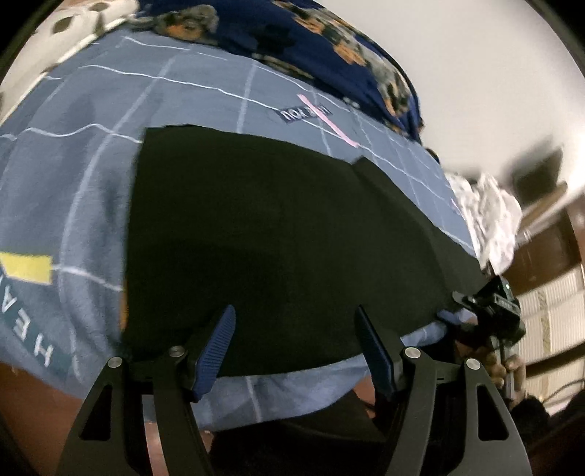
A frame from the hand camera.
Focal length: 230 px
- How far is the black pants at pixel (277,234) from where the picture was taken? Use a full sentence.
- The estimated depth of the black pants at pixel (277,234) from the camera is 0.164 meters.
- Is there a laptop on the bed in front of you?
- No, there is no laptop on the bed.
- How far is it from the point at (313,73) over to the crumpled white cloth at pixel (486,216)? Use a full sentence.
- From the point at (313,73) to the crumpled white cloth at pixel (486,216) it is 1.207 meters.
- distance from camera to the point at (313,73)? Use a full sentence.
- Relative to the camera, the point at (313,73) sits at a depth of 0.350 meters.
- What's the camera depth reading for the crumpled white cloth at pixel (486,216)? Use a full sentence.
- The crumpled white cloth at pixel (486,216) lies at roughly 0.917 meters from the camera.
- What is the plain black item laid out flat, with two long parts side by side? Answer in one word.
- Pants
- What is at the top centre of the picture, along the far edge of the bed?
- A dark blue patterned cloth
